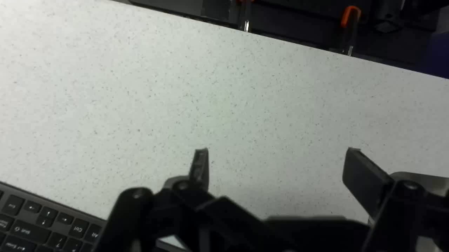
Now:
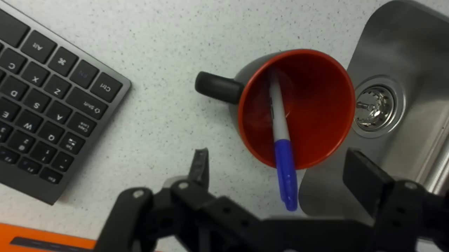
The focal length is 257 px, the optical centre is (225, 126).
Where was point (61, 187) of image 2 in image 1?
out of view
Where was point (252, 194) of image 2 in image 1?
out of view
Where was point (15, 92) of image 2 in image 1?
out of view
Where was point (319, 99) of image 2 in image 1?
out of view
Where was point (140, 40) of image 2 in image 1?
hidden
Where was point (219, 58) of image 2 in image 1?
hidden
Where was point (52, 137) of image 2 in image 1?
out of view
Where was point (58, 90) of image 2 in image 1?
out of view
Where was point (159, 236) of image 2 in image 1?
on the gripper
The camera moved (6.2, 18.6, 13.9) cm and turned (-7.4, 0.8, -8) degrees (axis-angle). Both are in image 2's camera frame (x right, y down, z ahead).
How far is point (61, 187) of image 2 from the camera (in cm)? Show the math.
Same point in image 1: out of view, so can't triangulate
Depth ≈ 23.4 cm
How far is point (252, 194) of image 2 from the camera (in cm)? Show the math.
Same point in image 1: out of view, so can't triangulate
Depth ≈ 29.2 cm
